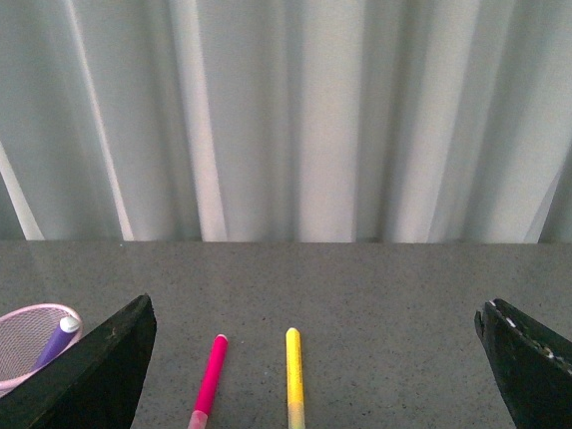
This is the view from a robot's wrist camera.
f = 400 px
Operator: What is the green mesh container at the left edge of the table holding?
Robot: The mesh container is pink rather than green, and it holds a purple pen-like object.
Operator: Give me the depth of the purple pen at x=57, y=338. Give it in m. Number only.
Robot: 0.332
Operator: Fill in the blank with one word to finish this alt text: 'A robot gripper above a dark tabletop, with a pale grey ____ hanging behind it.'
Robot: Curtain
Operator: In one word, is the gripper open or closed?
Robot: Open
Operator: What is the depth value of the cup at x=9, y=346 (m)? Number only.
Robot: 0.356
